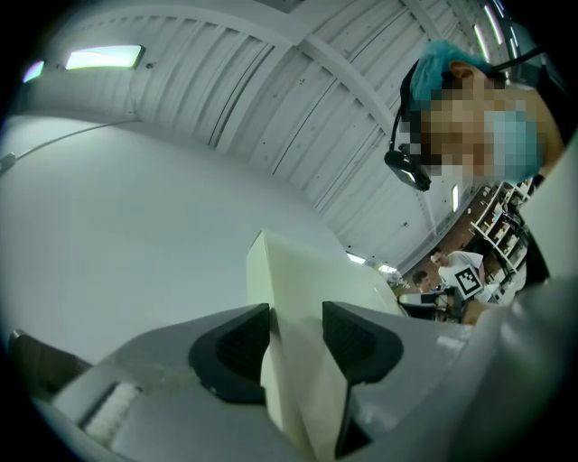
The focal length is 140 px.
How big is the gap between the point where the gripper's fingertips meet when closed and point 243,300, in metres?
0.237

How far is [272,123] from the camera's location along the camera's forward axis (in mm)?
1091

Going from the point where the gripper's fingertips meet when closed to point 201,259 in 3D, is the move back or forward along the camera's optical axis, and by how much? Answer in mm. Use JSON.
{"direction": "forward", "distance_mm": 189}

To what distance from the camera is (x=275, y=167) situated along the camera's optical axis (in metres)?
1.389

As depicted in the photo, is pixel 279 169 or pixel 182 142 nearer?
pixel 182 142

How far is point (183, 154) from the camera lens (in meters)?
0.630

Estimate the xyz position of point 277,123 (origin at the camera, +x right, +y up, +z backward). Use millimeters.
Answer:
(-150, 1091, -1099)

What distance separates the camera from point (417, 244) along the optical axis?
354.2 centimetres

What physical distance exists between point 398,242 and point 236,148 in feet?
13.028

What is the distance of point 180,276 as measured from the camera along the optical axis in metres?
0.235

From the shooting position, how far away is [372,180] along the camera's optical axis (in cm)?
173.1

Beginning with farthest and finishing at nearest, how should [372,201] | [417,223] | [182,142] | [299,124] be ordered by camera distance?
1. [417,223]
2. [372,201]
3. [299,124]
4. [182,142]

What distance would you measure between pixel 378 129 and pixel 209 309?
218.5 centimetres

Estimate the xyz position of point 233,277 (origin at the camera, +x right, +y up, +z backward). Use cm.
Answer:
(-15.0, -10.8, -31.6)

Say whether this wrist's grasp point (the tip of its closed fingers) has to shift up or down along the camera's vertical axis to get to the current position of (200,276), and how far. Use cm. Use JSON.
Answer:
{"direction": "down", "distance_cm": 4.2}

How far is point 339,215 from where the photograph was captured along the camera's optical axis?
2.019 meters

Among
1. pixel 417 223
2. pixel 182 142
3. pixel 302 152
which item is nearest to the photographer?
pixel 182 142

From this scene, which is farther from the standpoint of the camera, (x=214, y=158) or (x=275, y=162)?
(x=275, y=162)

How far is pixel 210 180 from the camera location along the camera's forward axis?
606 mm

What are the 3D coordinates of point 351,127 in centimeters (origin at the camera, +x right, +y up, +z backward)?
(66.5, 121.9, -123.3)

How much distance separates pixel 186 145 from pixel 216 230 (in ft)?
3.033

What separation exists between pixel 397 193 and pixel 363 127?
137.6 centimetres

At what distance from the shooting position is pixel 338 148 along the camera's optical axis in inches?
54.11

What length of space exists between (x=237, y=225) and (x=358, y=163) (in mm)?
1728

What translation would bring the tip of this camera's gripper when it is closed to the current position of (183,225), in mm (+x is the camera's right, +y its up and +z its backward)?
(-326, 81, -222)

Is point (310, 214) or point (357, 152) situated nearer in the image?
point (310, 214)

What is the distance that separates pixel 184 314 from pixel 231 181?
71.7 centimetres
